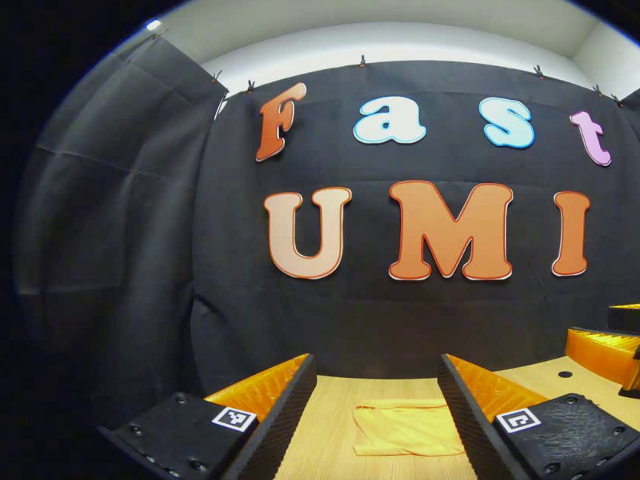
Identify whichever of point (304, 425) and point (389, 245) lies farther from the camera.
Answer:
point (389, 245)
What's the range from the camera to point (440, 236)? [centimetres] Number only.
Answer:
62.9
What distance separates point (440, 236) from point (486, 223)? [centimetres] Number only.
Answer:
15.2
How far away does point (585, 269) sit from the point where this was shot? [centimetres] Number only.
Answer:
44.3
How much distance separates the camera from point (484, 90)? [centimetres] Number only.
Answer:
60.1
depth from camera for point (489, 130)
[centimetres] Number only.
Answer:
59.4
